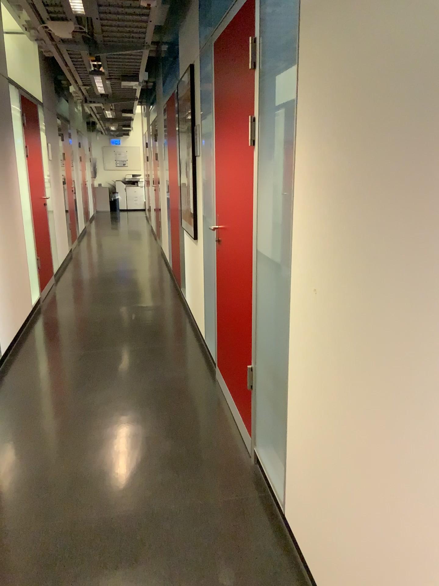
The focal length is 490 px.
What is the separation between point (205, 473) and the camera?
91.4 inches

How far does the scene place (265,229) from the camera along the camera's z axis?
6.72 ft

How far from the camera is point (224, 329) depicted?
9.72 ft

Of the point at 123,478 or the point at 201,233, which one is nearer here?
the point at 123,478

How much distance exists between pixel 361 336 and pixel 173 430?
176 cm

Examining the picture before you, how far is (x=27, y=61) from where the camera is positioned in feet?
14.9

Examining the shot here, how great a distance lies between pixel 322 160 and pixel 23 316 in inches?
137

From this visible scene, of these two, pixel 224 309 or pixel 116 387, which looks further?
pixel 116 387

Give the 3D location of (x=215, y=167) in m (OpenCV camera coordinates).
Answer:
(-0.02, -0.70, 2.84)

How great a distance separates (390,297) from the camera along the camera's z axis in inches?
41.0

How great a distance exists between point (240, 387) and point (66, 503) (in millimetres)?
1067

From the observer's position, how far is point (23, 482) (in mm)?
2254

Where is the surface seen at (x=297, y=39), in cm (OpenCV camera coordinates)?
(25, -78, 152)

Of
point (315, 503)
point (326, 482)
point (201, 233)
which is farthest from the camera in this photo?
point (201, 233)

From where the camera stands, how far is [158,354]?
378 centimetres

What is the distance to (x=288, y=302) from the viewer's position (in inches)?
68.8

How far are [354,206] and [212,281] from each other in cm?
199

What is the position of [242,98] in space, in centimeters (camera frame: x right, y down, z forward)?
(12, -91, 236)

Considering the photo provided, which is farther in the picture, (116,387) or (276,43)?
(116,387)

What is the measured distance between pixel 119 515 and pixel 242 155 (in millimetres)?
1778

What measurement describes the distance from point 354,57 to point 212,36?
1.82 meters

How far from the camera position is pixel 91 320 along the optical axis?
4711 millimetres

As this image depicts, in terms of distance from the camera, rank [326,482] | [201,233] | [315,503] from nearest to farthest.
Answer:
[326,482] → [315,503] → [201,233]
